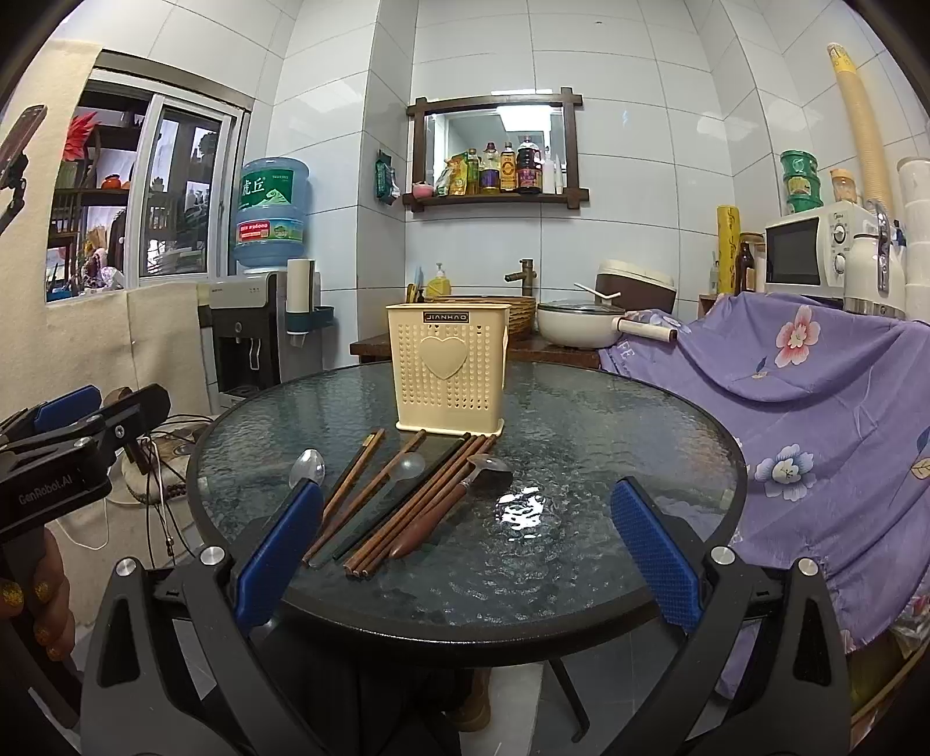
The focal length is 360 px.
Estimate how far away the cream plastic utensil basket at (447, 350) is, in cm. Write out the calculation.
Real size: about 13.4 cm
Edge pixels: (393, 368), (504, 368)
Size in the image = 504 - 393 = 111 px
Depth = focal length * real size / size in the image = 360 * 13.4 / 111 = 43.5 cm
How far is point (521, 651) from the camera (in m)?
0.153
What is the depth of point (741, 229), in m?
1.040
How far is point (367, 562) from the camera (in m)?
0.212
